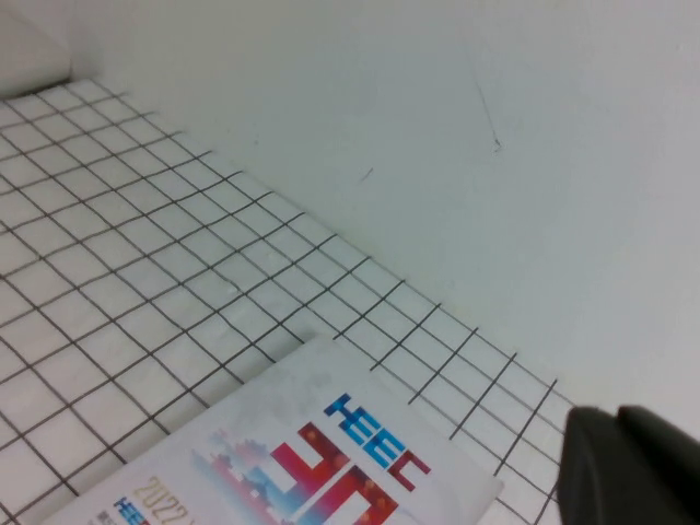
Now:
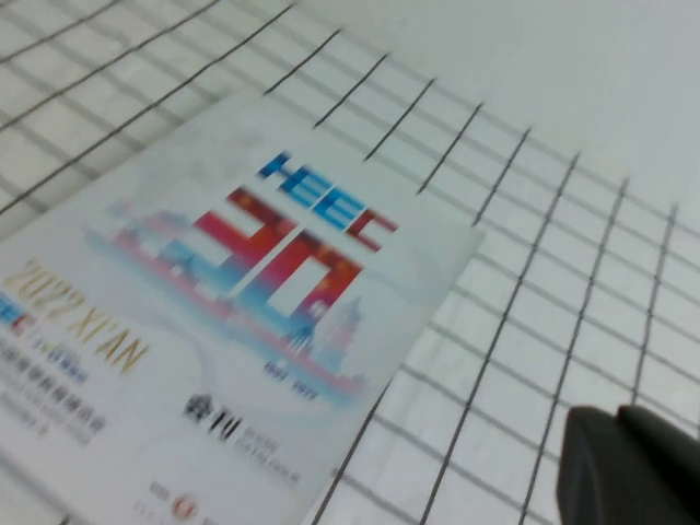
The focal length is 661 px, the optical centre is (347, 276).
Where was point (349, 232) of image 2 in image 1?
[390, 471]
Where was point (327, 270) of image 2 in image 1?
[369, 505]
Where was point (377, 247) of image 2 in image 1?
[412, 487]
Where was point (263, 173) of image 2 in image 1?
[328, 411]
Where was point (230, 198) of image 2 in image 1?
[300, 432]
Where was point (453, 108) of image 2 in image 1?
[492, 356]
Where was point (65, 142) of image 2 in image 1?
[185, 373]
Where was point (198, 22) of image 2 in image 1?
[295, 270]
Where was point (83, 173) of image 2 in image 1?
[197, 399]
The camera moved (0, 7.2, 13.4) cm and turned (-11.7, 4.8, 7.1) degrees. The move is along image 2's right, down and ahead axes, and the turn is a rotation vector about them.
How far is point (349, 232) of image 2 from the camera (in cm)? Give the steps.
Same point in image 1: (390, 471)
Lens distortion: small
Without the rotation = (390, 471) rotated by (11.7, -4.8, -7.1) degrees = (349, 328)
Disparity in y = 328 - 232 = 96 px
Pixels from centre = 328 - 276 = 52 px
Depth = (focal length · move down - pixels from centre · move ahead) / disparity = (661 · 7.2 - 52 · 13.4) / 96 = (4759.2 - 696.8) / 96 = 4062.4 / 96 = 42.3 cm
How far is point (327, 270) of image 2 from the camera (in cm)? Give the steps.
Same point in image 1: (369, 505)
Lens distortion: small
Without the rotation = (369, 505) rotated by (11.7, -4.8, -7.1) degrees = (333, 361)
Disparity in y = 361 - 270 = 91 px
Pixels from centre = 361 - 276 = 85 px
Depth = (focal length · move down - pixels from centre · move ahead) / disparity = (661 · 7.2 - 85 · 13.4) / 91 = (4759.2 - 1139) / 91 = 3620.2 / 91 = 39.8 cm
